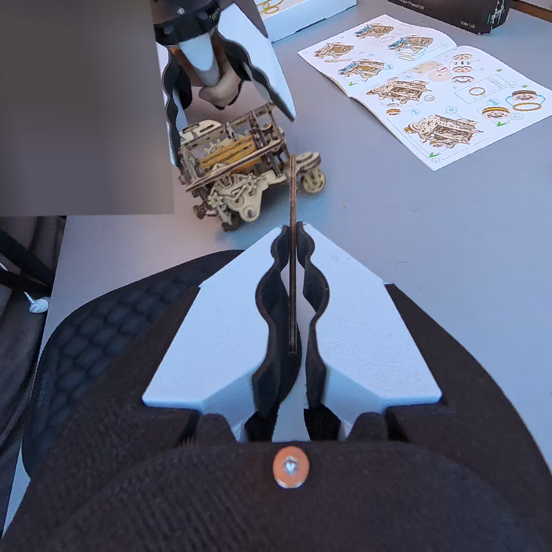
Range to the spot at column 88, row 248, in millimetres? 314 mm
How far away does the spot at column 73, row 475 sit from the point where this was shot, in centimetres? 5.8 cm
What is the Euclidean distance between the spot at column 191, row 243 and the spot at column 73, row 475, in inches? 9.2 in
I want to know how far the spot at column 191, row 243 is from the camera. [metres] 0.280 m
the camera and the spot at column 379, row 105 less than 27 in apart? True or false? true
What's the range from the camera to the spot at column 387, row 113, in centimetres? 28.9 cm
